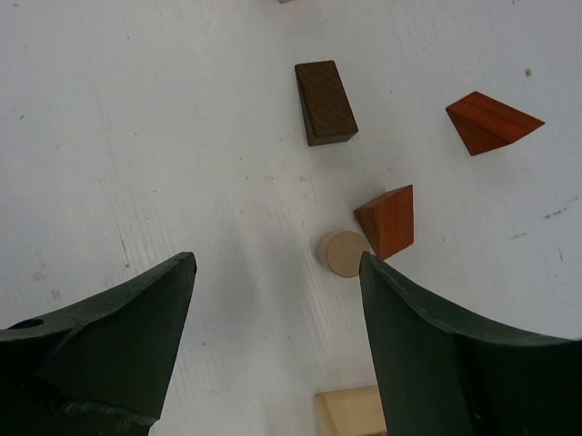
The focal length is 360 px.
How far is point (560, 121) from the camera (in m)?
0.28
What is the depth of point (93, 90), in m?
0.23
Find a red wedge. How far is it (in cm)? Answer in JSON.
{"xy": [491, 122], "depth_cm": 24.2}
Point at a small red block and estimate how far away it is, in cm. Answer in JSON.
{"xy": [388, 221], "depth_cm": 22.9}
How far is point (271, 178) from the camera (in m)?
0.25
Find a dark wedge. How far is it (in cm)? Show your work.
Pixel: (325, 103)
Edges: (301, 106), (346, 98)
Span in pixels = √((346 - 301)² + (106 - 98)²) = 46 px
Real span ≈ 3.1 cm
Distance = focal length × real span / span in pixels = 360 × 3.1 / 46 = 24.3 cm
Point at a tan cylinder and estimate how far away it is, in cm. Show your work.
Pixel: (340, 253)
Edges: (331, 271), (352, 232)
Span in pixels = √((352 - 331)² + (271 - 232)²) = 44 px
Real span ≈ 2.8 cm
Distance = focal length × real span / span in pixels = 360 × 2.8 / 44 = 22.9 cm
